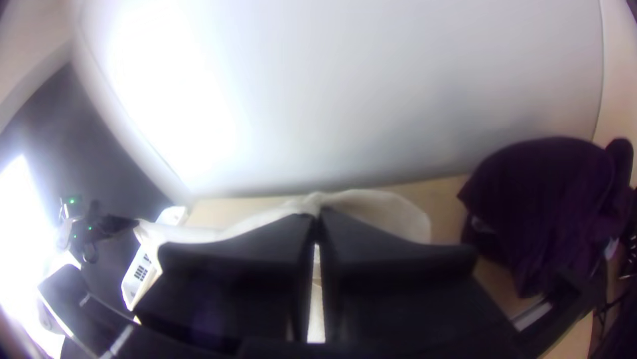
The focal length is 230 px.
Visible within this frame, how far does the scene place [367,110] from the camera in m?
0.527

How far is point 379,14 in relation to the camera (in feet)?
1.220

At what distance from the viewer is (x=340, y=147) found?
632 millimetres

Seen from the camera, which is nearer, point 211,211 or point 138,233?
point 138,233

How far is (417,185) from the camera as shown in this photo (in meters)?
0.465

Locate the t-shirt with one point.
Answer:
(377, 209)

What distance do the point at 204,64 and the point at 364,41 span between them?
452 mm

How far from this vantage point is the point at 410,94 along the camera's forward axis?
1.525 feet

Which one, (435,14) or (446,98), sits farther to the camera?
(446,98)

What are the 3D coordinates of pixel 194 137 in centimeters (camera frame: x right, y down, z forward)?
(-50.5, -5.9, 82.9)

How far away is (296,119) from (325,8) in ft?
1.006

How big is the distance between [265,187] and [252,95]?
410 mm

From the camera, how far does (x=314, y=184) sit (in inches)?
30.55

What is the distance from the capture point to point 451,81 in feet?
1.348

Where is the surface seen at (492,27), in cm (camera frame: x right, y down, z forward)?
(34.3, -24.7, 29.9)

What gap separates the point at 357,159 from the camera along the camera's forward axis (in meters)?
0.639

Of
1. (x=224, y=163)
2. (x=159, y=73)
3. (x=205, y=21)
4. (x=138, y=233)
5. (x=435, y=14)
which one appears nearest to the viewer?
(x=435, y=14)

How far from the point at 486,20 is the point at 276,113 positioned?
565mm
